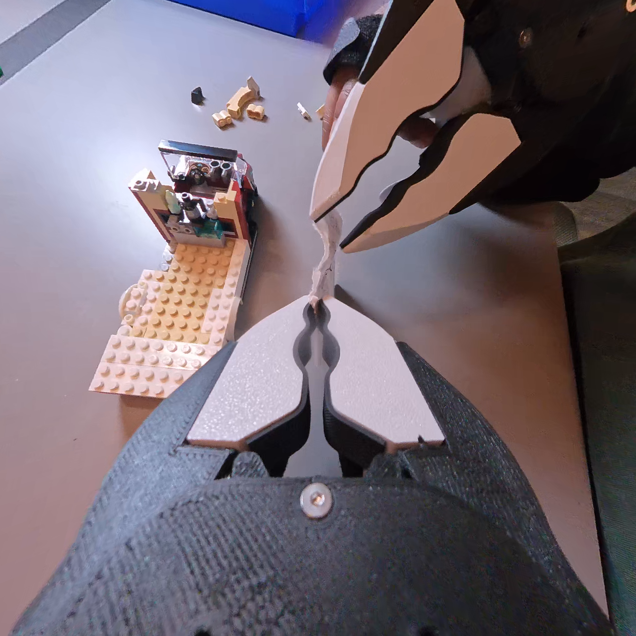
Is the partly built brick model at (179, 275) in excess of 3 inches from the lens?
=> yes
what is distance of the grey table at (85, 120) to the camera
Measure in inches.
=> approx. 10.2 inches
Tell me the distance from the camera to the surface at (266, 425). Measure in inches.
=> approx. 2.6 inches
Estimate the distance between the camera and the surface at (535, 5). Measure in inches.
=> approx. 3.9 inches
